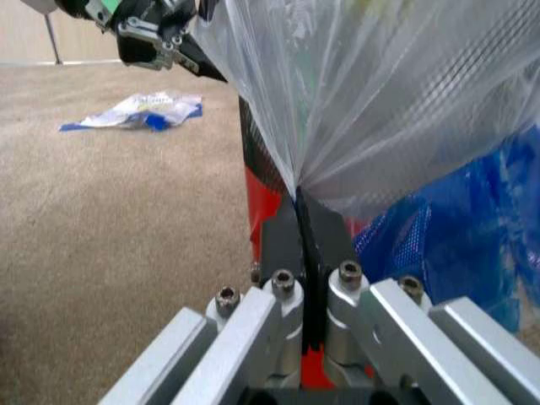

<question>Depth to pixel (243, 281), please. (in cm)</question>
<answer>37.5</answer>
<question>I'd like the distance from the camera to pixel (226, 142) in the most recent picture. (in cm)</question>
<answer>71.7</answer>
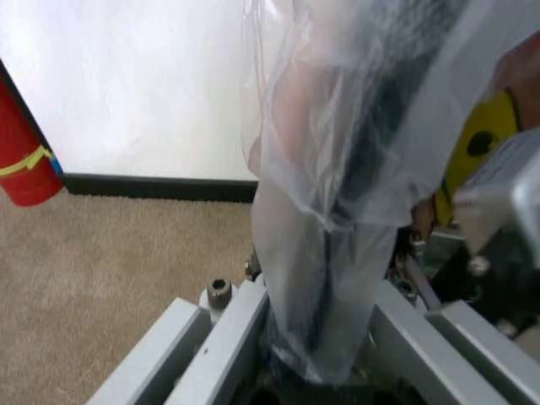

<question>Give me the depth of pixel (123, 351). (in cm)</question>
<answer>46.0</answer>
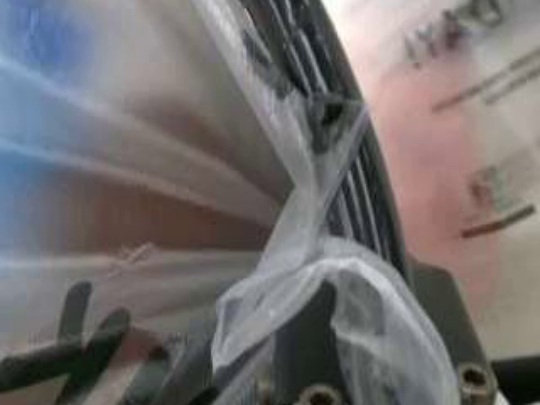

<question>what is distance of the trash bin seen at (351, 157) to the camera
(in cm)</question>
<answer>11.8</answer>
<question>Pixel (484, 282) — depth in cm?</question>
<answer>30.2</answer>
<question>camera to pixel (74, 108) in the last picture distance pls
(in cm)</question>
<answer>16.6</answer>
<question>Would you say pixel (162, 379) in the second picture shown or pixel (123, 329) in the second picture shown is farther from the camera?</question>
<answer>pixel (123, 329) in the second picture shown</answer>
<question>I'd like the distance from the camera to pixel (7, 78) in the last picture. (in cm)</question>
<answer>16.4</answer>
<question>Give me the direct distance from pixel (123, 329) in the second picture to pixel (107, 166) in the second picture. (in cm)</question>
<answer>29.3</answer>
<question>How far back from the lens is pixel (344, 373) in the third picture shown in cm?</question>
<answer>10.0</answer>
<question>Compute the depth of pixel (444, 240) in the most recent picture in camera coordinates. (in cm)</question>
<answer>30.5</answer>
